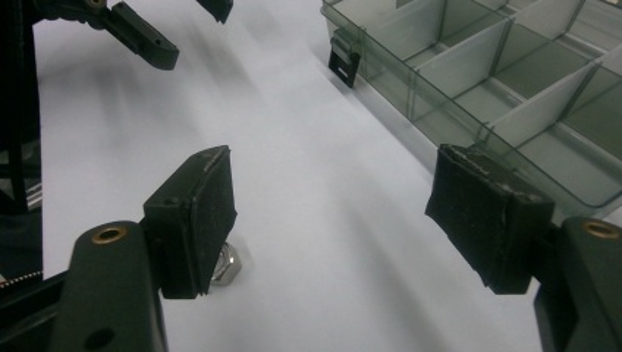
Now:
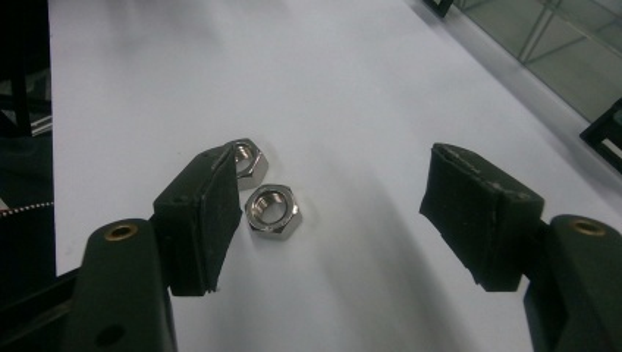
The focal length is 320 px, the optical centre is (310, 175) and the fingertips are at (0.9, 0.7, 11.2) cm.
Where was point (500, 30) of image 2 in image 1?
[392, 96]
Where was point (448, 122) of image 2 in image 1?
[368, 168]
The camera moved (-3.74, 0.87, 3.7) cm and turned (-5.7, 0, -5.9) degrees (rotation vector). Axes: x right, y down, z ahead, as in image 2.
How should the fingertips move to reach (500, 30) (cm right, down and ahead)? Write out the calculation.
Match in image 1: (392, 96)
Lens distortion: small
Corrected for the turn = (392, 96) rotated by (5.7, 0, 5.9) degrees = (404, 71)
Parallax in x = 404 - 500 = -96 px
Pixels from centre = 404 - 310 = 94 px
Depth = (focal length * move right - pixels from centre * move ahead) / parallax = (320 * (-3.74) - 94 * 3.7) / (-96) = (-1196.8 - 347.8) / (-96) = -1544.6 / (-96) = 16.1 cm
Right of the camera ≈ 9.7 cm
Down from the camera ≈ -7.4 cm
Offset = (right, down, depth) - fingertips = (9.7, -7.4, 16.1) - (0.9, 0.7, 11.2) = (8.8, -8.1, 4.9) cm
Between the fingers? no
